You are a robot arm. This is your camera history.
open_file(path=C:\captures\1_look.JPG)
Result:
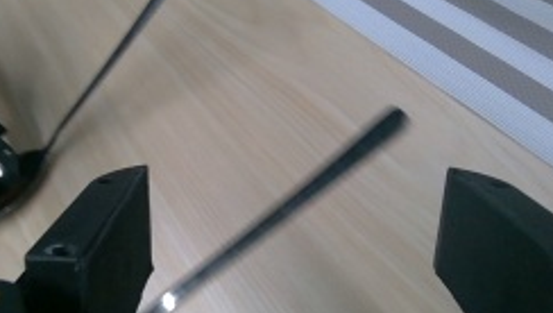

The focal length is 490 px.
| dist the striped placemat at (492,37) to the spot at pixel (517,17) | 0.6 in |
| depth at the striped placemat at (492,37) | 8.3 in |
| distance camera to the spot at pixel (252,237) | 7.6 in |
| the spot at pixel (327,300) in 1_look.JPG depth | 6.8 in |
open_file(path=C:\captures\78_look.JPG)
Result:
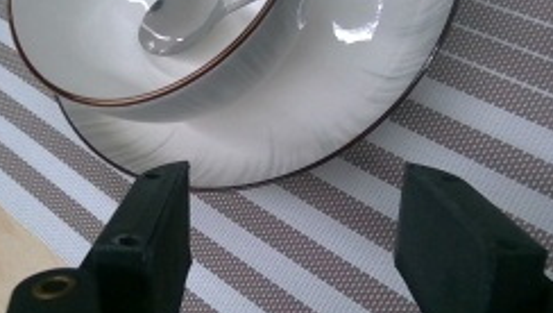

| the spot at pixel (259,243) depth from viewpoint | 8.0 in |
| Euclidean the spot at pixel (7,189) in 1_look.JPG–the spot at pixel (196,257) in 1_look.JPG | 4.2 in |
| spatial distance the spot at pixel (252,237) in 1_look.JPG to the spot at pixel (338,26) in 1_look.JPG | 4.4 in |
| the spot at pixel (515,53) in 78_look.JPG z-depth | 7.7 in |
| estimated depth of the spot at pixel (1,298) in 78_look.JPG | 9.1 in |
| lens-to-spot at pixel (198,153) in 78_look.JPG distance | 8.2 in |
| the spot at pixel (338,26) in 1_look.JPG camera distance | 9.3 in |
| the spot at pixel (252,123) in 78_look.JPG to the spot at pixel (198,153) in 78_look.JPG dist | 1.0 in |
